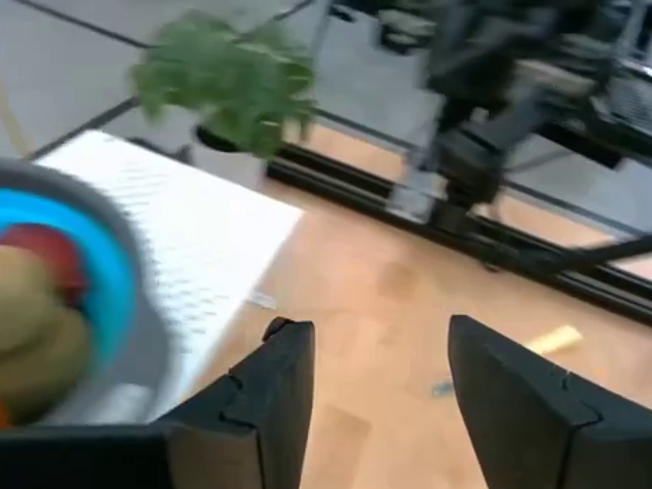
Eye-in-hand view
Which side of the frame, left or right, holds the dark red ball?
=> left
To get the dark red ball out of the picture by the shortest sideways route, do I slide it left or right?
=> left
